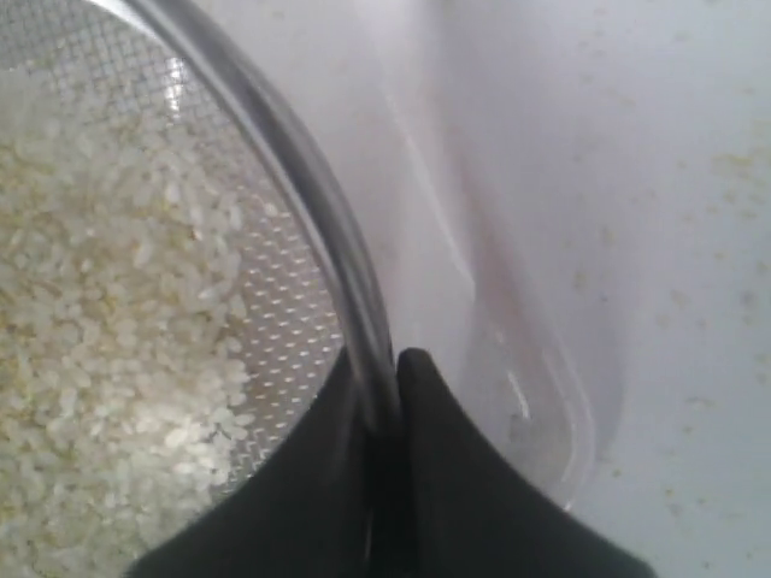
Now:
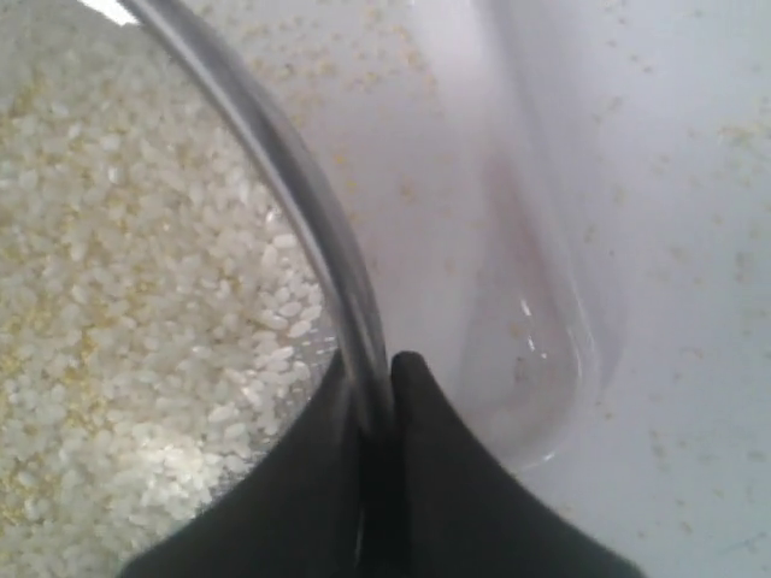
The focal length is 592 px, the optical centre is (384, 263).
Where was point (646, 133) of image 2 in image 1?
[630, 169]
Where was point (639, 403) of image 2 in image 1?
[648, 459]
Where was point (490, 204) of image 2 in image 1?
[468, 254]
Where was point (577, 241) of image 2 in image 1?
[564, 288]
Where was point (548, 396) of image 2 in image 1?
[547, 455]
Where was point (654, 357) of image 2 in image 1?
[661, 408]
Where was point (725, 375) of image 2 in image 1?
[743, 425]
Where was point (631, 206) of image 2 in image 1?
[621, 248]
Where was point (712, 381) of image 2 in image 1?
[728, 432]
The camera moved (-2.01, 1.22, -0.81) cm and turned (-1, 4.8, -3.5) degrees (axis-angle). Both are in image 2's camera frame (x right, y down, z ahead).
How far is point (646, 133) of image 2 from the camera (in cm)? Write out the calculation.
In image 1: (630, 169)
Lens distortion: small
Corrected for the turn = (630, 169) rotated by (1, -4.8, 3.5) degrees = (580, 175)
Parallax in x = 580 - 646 = -66 px
Pixels from centre = 580 - 384 = 196 px
Depth = (focal length * move right - pixels from centre * move ahead) / parallax = (592 * (-2.01) - 196 * (-0.81)) / (-66) = (-1189.92 - (-158.76)) / (-66) = -1031.16 / (-66) = 15.6 cm
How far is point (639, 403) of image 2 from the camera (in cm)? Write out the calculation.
In image 1: (648, 459)
Lens distortion: small
Corrected for the turn = (648, 459) rotated by (1, -4.8, 3.5) degrees = (578, 455)
Parallax in x = 578 - 639 = -61 px
Pixels from centre = 578 - 384 = 194 px
Depth = (focal length * move right - pixels from centre * move ahead) / parallax = (592 * (-2.01) - 194 * (-0.81)) / (-61) = (-1189.92 - (-157.14)) / (-61) = -1032.78 / (-61) = 16.9 cm
